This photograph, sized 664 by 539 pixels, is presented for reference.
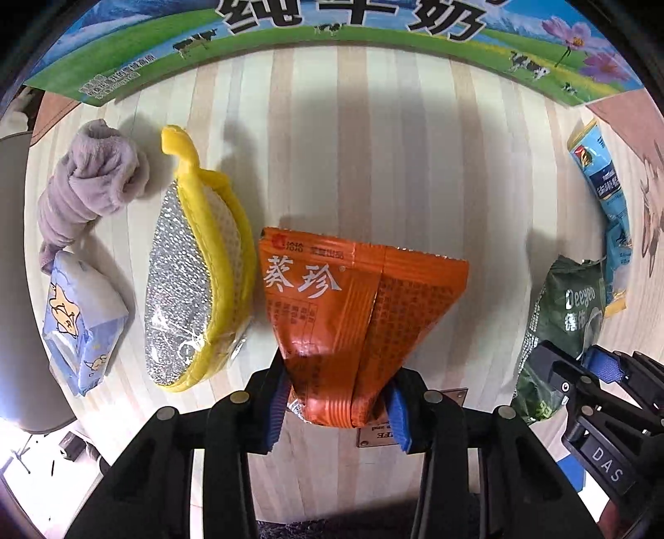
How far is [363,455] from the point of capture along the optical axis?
0.460 ft

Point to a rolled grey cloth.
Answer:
(91, 186)

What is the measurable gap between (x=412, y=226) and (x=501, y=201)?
1.93 inches

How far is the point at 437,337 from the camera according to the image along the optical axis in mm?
115

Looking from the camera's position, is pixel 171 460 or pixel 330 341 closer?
pixel 171 460

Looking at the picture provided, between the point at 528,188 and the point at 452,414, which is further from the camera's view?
the point at 528,188

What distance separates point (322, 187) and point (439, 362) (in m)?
0.101

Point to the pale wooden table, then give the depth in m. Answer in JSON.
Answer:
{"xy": [373, 166], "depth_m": 0.096}

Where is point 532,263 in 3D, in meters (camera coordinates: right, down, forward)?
(0.105, -0.010, 0.105)

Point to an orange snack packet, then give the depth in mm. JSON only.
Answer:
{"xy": [352, 307], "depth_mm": 76}

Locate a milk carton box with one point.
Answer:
(332,37)

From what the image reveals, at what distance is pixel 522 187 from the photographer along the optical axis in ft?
0.315

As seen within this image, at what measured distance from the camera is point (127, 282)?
111 millimetres

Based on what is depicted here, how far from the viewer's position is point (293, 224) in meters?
0.102

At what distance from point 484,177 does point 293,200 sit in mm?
87

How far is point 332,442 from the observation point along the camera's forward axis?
5.38 inches

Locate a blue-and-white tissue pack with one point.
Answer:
(82, 323)

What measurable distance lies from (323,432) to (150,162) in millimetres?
179

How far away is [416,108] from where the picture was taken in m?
0.088

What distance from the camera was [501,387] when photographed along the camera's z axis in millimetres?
127

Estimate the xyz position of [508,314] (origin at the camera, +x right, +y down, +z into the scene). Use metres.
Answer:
(0.093, 0.017, 0.112)

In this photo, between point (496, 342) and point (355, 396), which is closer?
point (355, 396)
